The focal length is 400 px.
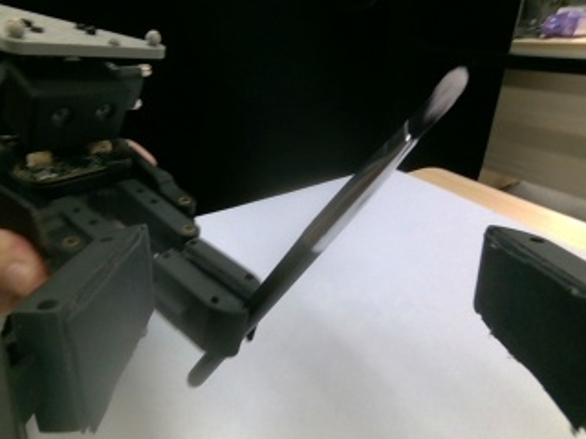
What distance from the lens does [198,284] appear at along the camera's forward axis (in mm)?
136

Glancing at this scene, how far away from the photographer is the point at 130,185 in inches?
6.96

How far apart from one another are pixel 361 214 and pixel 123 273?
16.38 inches

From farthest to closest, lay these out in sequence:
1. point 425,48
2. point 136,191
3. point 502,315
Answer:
point 425,48
point 136,191
point 502,315

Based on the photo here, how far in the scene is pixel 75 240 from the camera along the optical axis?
140 mm

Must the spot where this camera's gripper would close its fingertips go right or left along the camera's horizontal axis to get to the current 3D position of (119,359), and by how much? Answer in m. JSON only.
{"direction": "left", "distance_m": 0.041}

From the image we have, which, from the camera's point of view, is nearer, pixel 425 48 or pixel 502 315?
pixel 502 315

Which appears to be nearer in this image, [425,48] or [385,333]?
[385,333]

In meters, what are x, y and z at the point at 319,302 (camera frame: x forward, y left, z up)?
(0.344, -0.023, -0.072)

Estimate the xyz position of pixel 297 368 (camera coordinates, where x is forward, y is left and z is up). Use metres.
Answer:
(0.281, -0.003, -0.106)

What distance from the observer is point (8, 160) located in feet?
0.517

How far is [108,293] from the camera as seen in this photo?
7.6 centimetres

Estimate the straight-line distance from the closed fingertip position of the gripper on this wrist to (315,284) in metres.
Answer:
0.260

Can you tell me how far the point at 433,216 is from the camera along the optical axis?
1.533ft

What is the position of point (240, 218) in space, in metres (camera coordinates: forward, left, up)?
(0.490, 0.065, 0.001)

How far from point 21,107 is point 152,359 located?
0.211 meters

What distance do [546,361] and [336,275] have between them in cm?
30.5

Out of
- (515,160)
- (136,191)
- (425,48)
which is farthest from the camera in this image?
(515,160)

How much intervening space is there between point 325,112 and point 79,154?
2.732 ft

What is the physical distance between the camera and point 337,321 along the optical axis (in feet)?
1.059

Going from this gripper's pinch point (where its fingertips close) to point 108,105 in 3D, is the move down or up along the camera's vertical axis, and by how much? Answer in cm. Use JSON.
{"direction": "up", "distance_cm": 5.6}

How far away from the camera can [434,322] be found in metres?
0.315

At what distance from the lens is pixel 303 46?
86.8 cm

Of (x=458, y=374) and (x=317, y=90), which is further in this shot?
(x=317, y=90)

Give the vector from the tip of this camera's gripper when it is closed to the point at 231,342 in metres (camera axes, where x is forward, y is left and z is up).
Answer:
(0.022, 0.025, -0.036)

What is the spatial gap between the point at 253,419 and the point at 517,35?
1.782 m

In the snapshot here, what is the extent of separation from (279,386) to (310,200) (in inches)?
11.65
